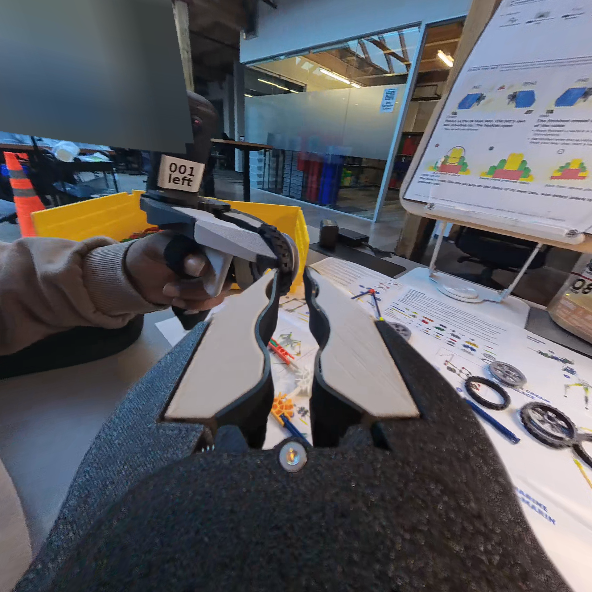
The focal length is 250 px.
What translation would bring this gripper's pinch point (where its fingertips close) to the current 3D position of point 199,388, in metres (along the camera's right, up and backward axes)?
(-0.027, -0.040, 0.083)

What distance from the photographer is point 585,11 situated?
37.1 cm

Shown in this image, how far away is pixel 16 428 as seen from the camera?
213mm

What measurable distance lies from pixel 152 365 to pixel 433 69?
5367 millimetres

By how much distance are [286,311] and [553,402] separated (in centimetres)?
34.5

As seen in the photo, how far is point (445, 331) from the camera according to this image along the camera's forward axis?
1.298ft

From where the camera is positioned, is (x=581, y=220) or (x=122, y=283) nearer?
(x=122, y=283)

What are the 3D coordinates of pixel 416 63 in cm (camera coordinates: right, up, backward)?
(152.8, 294.8, -315.2)

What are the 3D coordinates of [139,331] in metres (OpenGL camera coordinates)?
(-0.205, -0.047, -0.324)

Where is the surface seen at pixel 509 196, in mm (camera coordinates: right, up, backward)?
(338, 157, -393)

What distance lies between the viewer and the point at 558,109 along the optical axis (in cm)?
36.6

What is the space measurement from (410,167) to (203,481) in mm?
581

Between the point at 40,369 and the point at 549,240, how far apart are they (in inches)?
26.50

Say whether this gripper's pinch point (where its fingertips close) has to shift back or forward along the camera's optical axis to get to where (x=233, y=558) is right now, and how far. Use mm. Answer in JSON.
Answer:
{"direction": "back", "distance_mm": 113}

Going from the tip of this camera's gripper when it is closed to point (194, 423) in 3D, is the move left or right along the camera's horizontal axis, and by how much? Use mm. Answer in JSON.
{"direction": "left", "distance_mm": 25}

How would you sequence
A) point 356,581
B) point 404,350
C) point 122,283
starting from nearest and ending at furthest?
point 356,581, point 404,350, point 122,283

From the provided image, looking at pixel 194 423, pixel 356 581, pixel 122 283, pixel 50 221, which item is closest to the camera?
pixel 356 581

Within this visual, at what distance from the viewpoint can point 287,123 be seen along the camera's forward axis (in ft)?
16.234

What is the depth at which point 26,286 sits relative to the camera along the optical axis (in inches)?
9.10

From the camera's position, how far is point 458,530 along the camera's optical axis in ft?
0.138

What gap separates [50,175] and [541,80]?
9.417 feet

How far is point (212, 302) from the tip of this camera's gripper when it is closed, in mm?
130

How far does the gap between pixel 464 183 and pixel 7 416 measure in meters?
0.660

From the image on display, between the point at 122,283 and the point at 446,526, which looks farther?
the point at 122,283

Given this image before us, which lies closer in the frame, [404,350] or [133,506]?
[133,506]

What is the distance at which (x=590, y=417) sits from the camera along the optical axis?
0.896 feet

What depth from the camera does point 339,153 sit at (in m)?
4.385
